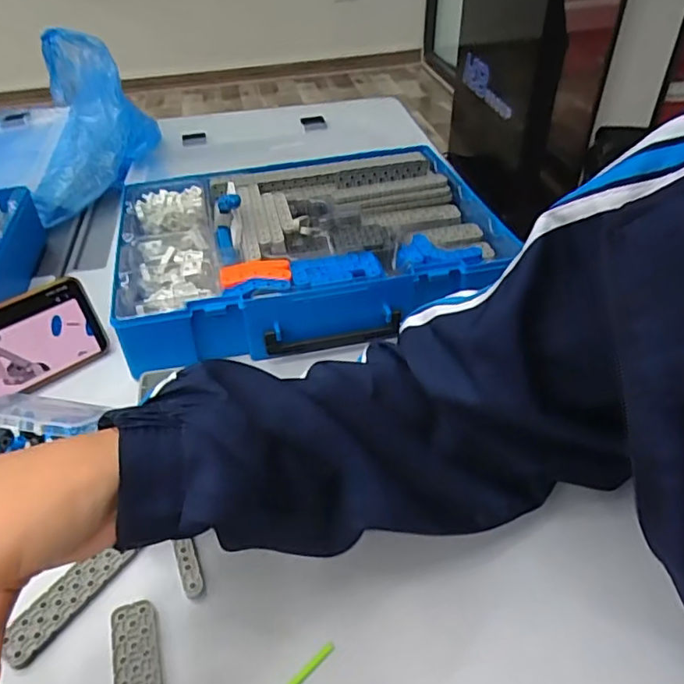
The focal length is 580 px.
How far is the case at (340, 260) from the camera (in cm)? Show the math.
Opposite edges: (111, 296), (519, 239)
True span: about 42.2 cm
Span in the image = sqrt((519 - 111)^2 + (296 - 239)^2) = 412 px
Distance from the camera = focal length * true span / span in the image = 580 * 42.2 / 412 = 59.4 cm
